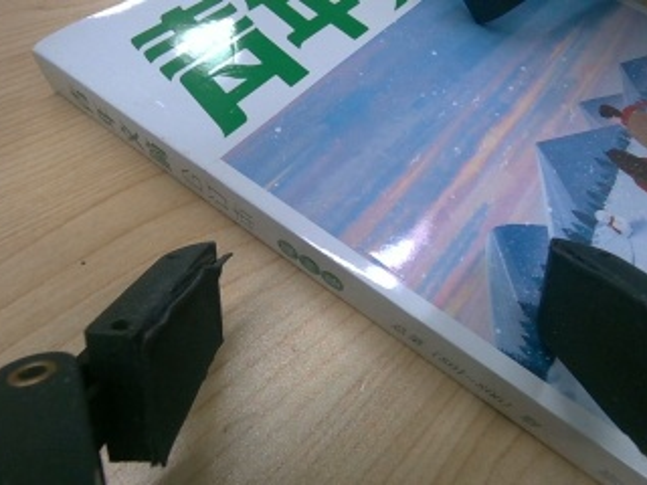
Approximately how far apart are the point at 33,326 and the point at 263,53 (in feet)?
0.335

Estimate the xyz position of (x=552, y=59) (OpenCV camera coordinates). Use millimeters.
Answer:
(83, -66, 156)

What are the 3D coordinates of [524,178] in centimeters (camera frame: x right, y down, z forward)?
(5.8, -1.8, 12.4)

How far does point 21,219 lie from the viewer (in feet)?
0.398

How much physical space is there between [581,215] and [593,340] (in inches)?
2.20

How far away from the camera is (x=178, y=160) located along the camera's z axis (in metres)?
0.121

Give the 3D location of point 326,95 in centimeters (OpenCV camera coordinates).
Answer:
(0.1, -4.5, 13.4)

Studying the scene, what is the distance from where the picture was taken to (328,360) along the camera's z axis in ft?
0.358

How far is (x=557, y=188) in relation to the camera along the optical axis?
0.123 metres

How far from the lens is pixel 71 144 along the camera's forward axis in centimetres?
13.6

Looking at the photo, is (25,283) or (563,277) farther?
(25,283)

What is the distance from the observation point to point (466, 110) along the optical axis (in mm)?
137

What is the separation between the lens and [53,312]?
10.9 centimetres

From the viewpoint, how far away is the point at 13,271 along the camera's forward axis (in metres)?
0.113

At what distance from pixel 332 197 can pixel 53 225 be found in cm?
7.7

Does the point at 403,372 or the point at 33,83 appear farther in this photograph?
the point at 33,83

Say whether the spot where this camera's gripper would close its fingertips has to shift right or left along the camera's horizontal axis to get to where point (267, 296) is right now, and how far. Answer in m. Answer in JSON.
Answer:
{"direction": "left", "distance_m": 0.028}

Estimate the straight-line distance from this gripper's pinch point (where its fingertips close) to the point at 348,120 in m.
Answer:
0.046

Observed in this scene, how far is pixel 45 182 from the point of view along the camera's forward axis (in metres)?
0.128

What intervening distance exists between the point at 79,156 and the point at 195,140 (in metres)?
0.042

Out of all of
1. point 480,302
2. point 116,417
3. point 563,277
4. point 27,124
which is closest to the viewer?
point 116,417

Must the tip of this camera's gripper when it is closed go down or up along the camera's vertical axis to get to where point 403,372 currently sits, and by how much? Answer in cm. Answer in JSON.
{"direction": "down", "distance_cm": 2.6}

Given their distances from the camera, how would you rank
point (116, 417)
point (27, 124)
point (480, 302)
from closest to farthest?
point (116, 417)
point (480, 302)
point (27, 124)

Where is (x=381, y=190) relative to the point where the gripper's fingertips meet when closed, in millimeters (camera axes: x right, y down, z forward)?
(2, -20, 5)

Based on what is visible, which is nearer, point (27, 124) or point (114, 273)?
point (114, 273)

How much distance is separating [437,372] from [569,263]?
0.045 metres

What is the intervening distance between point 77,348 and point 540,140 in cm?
14.1
